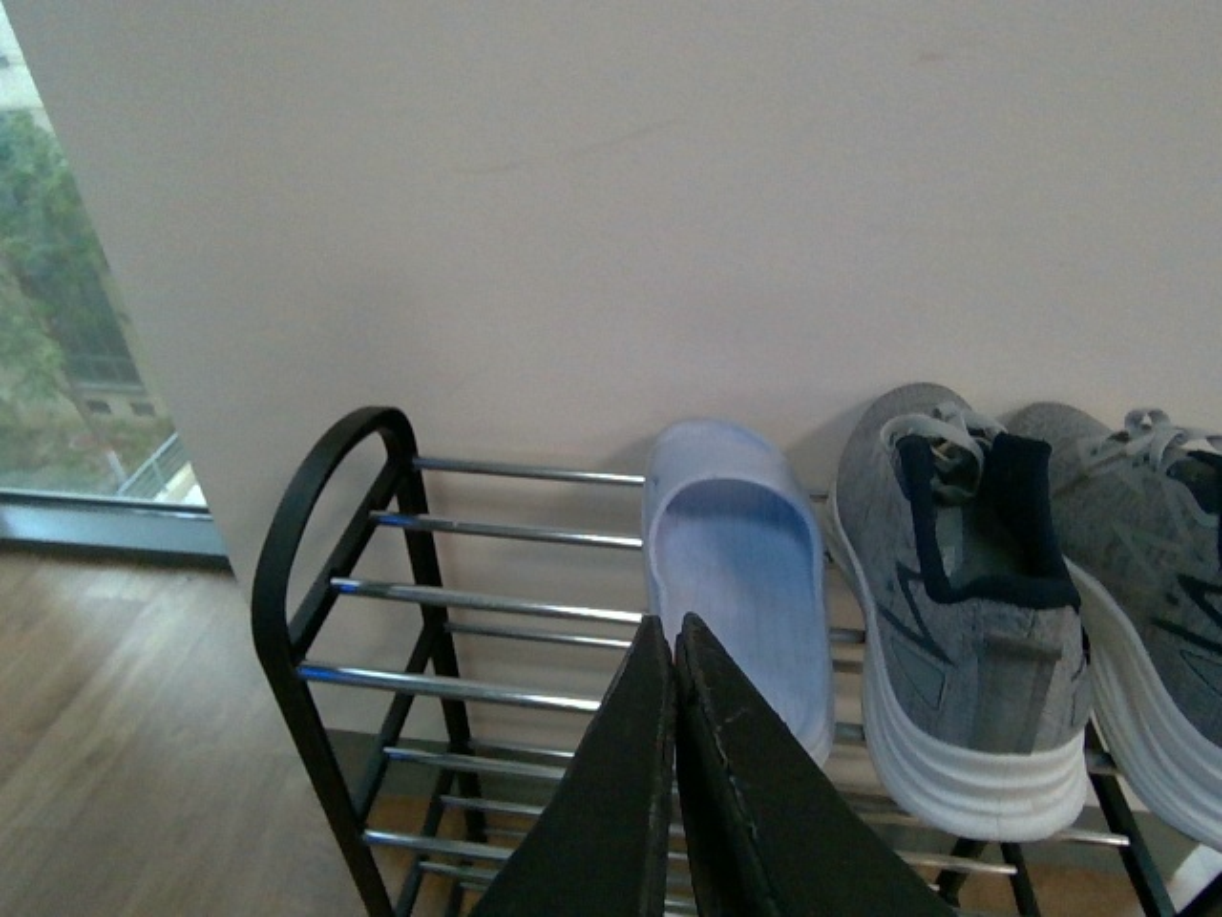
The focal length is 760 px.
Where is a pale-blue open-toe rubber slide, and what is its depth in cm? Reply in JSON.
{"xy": [732, 530], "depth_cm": 41.9}
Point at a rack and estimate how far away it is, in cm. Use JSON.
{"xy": [464, 801], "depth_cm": 67.0}
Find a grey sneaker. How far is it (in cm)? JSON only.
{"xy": [978, 686], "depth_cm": 25.3}
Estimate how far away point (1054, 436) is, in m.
0.41
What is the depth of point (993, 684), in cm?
24.9
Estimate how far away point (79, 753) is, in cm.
94.4
